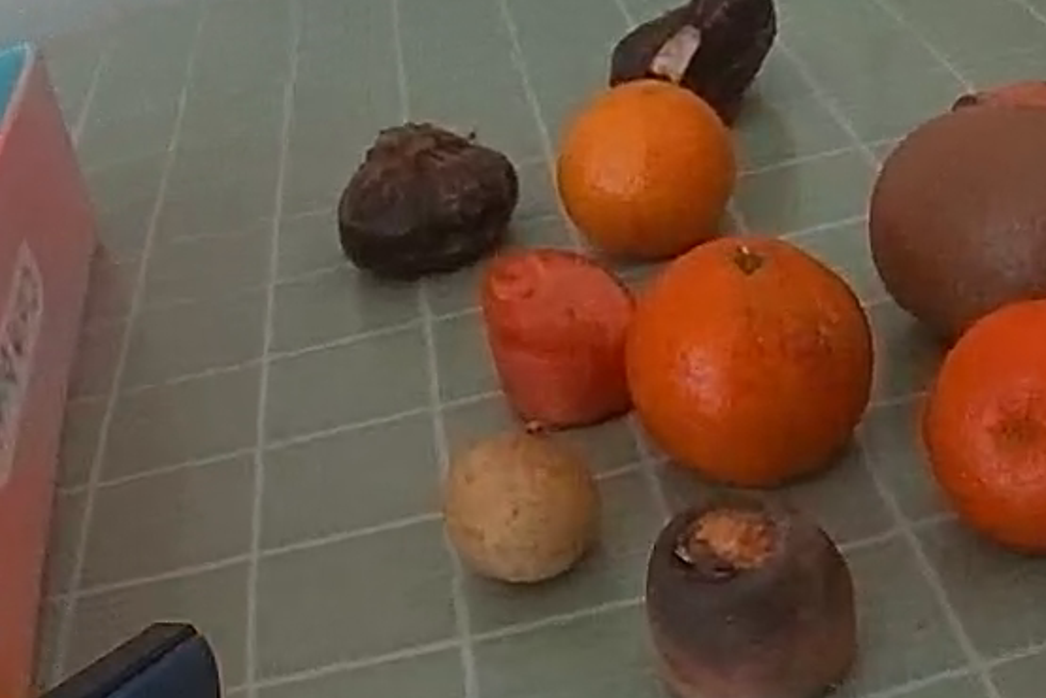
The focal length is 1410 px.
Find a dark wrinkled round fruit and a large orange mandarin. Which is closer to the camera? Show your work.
Dark wrinkled round fruit: at (432, 200), depth ≈ 29.8 cm
Large orange mandarin: at (747, 346), depth ≈ 21.7 cm
Depths: 21.7 < 29.8
Answer: large orange mandarin
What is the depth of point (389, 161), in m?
0.306
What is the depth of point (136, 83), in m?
0.439
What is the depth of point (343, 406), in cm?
27.1
